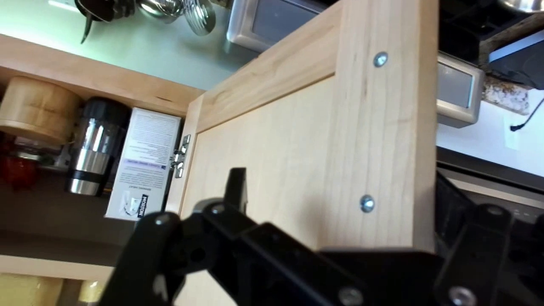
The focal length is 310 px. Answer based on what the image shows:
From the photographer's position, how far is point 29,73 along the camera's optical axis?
1.320 ft

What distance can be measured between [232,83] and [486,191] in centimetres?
46.3

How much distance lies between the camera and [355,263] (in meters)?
0.091

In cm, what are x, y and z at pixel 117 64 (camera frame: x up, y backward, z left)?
(20.9, -73.1, 36.6)

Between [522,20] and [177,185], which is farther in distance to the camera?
[522,20]

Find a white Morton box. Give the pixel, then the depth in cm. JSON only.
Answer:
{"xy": [145, 164], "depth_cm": 46.1}

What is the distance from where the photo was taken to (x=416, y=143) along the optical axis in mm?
134

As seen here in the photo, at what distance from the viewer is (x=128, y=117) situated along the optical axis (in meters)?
0.478

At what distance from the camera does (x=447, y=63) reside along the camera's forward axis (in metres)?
0.892

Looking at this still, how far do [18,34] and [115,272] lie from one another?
0.826 meters

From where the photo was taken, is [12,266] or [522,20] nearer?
[12,266]

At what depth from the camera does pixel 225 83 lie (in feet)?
1.128

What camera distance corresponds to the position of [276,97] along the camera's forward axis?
243 mm

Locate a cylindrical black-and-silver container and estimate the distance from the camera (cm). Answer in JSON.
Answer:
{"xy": [89, 152], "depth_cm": 44.3}

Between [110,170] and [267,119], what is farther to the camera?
[110,170]

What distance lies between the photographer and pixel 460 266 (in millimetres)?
79

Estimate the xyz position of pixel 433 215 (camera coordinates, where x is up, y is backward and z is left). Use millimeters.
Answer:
(-26, -132, -68)

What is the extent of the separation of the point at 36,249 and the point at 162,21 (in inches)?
19.67

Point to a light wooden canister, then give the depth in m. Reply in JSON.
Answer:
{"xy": [40, 108], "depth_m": 0.421}

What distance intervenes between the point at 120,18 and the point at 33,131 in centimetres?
44.3
